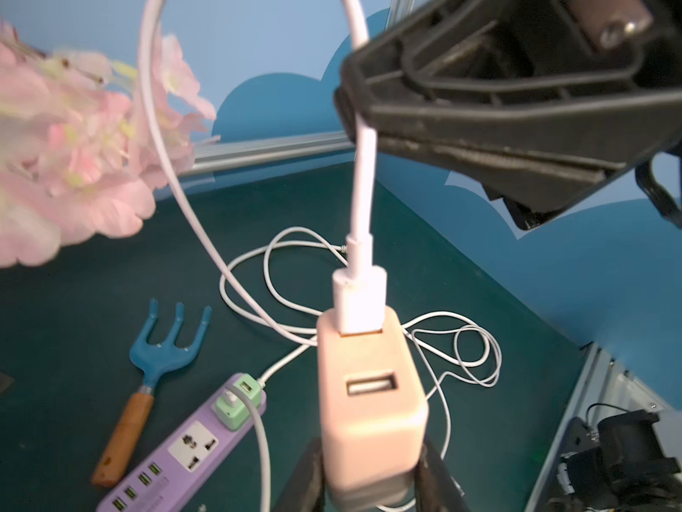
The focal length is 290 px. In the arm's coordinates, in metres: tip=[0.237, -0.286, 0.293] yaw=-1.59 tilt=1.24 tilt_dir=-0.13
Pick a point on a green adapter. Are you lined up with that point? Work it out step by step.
Green adapter: pixel (231, 415)
Spot straight below the gripper: (368, 441)
Offset right in the picture ≈ -0.074 m
Offset up in the picture ≈ 0.075 m
Picture right, in the arm's axes = (cos(yaw), sin(yaw)) = (cos(-1.59), sin(-1.59)) = (-0.019, -1.000)
Picture up, in the arm's axes = (-sin(yaw), cos(yaw)) = (1.000, -0.019)
Move = offset right * picture right + offset up * picture up = -0.074 * (-0.019, -1.000) + 0.075 * (1.000, -0.019) = (0.076, 0.073) m
Goal = tip + move = (0.237, -0.286) + (0.076, 0.073) = (0.313, -0.213) m
Length of the move = sqrt(0.076^2 + 0.073^2) = 0.105 m
Lined up (within 0.02 m)? 0.105 >= 0.02, so no
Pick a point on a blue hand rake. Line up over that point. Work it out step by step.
Blue hand rake: pixel (159, 354)
Spot straight below the gripper: (368, 441)
Offset right in the picture ≈ -0.179 m
Offset up in the picture ≈ 0.144 m
Picture right, in the arm's axes = (cos(yaw), sin(yaw)) = (cos(-1.59), sin(-1.59)) = (-0.019, -1.000)
Picture up, in the arm's axes = (-sin(yaw), cos(yaw)) = (1.000, -0.019)
Move = offset right * picture right + offset up * picture up = -0.179 * (-0.019, -1.000) + 0.144 * (1.000, -0.019) = (0.147, 0.176) m
Goal = tip + move = (0.237, -0.286) + (0.147, 0.176) = (0.384, -0.110) m
Length of the move = sqrt(0.147^2 + 0.176^2) = 0.229 m
Lined up before the move (within 0.02 m)? 0.229 >= 0.02, so no
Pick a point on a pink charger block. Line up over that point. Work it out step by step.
Pink charger block: pixel (369, 400)
Spot straight below the gripper: (368, 441)
Offset right in the picture ≈ -0.009 m
Offset up in the picture ≈ 0.000 m
Picture right, in the arm's axes = (cos(yaw), sin(yaw)) = (cos(-1.59), sin(-1.59)) = (-0.019, -1.000)
Picture up, in the arm's axes = (-sin(yaw), cos(yaw)) = (1.000, -0.019)
Move = offset right * picture right + offset up * picture up = -0.009 * (-0.019, -1.000) + 0.000 * (1.000, -0.019) = (0.000, 0.009) m
Goal = tip + move = (0.237, -0.286) + (0.000, 0.009) = (0.237, -0.277) m
Length of the move = sqrt(0.000^2 + 0.009^2) = 0.009 m
Lined up before the move (within 0.02 m)? 0.009 < 0.02, so yes
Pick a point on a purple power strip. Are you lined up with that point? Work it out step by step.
Purple power strip: pixel (177, 447)
Spot straight below the gripper: (368, 441)
Offset right in the picture ≈ -0.118 m
Offset up in the picture ≈ 0.051 m (measured parallel to the ground, though from here the point appears below the landing spot)
Picture right, in the arm's axes = (cos(yaw), sin(yaw)) = (cos(-1.59), sin(-1.59)) = (-0.019, -1.000)
Picture up, in the arm's axes = (-sin(yaw), cos(yaw)) = (1.000, -0.019)
Move = offset right * picture right + offset up * picture up = -0.118 * (-0.019, -1.000) + 0.051 * (1.000, -0.019) = (0.053, 0.117) m
Goal = tip + move = (0.237, -0.286) + (0.053, 0.117) = (0.290, -0.169) m
Length of the move = sqrt(0.053^2 + 0.117^2) = 0.128 m
Lined up (within 0.02 m)? 0.128 >= 0.02, so no
